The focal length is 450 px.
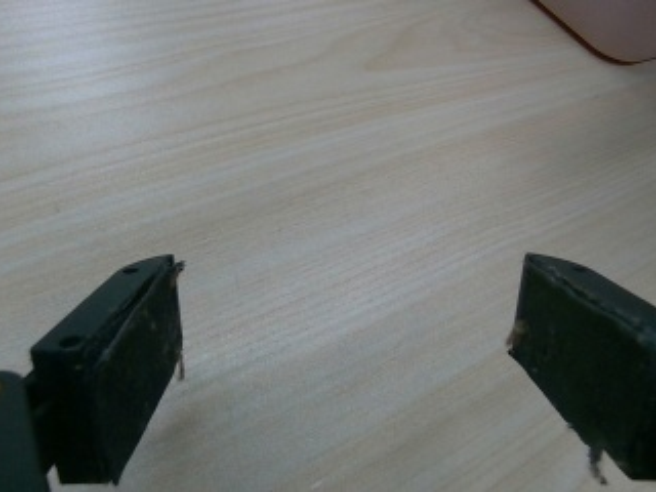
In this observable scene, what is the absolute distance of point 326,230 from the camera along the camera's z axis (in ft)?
0.508

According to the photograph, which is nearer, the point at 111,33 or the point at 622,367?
the point at 622,367

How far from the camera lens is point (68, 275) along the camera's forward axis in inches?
5.06

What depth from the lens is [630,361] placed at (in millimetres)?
67

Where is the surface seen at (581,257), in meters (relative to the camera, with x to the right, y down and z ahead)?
(0.095, 0.004, 0.170)

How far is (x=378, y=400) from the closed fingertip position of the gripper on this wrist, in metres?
0.039

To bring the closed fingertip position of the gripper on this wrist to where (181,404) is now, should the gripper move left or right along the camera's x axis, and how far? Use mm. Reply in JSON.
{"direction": "left", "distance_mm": 45}

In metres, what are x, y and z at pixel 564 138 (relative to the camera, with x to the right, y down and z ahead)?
(0.109, -0.050, 0.207)

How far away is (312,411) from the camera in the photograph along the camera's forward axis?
0.121 meters

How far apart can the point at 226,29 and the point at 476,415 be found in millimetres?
191

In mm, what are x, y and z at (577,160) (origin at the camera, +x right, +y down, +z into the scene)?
(111, -38, 201)

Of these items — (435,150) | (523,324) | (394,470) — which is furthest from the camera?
(435,150)

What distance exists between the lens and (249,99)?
0.600ft

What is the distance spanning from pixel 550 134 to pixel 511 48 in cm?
6.5

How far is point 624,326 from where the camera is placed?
0.225 feet

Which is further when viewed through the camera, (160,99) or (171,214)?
(160,99)

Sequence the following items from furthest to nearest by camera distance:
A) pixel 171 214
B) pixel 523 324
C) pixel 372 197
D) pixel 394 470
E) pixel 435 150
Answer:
pixel 435 150 > pixel 372 197 > pixel 171 214 > pixel 394 470 > pixel 523 324

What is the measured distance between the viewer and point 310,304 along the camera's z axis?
0.138 m

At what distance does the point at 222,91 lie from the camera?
183mm

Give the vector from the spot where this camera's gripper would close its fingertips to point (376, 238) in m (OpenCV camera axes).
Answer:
(0.011, -0.010, 0.043)

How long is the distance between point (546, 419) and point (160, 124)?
165 millimetres

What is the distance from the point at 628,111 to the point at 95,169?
249 mm

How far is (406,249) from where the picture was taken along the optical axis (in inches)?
6.18

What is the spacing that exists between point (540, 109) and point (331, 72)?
10.2 cm

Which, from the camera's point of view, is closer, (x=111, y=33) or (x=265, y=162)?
(x=265, y=162)

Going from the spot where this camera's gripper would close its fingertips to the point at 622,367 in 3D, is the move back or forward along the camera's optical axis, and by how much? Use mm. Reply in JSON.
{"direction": "back", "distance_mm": 45}

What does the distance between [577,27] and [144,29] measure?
230 mm
